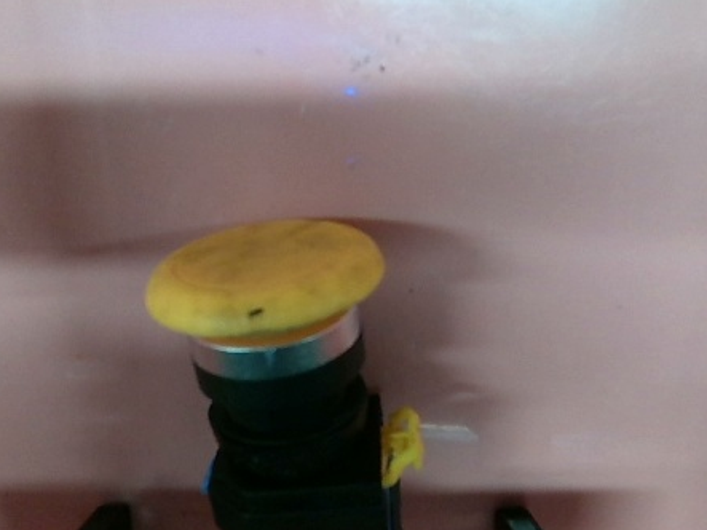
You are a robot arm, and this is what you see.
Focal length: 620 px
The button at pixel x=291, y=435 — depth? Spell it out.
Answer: Ten centimetres
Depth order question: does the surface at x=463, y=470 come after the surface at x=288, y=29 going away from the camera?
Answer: Yes
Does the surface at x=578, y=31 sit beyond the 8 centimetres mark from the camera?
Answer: Yes
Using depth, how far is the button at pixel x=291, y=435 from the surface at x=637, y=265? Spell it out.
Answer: Seven centimetres
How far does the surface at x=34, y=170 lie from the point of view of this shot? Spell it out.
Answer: Twelve centimetres
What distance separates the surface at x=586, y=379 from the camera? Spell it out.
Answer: Thirteen centimetres
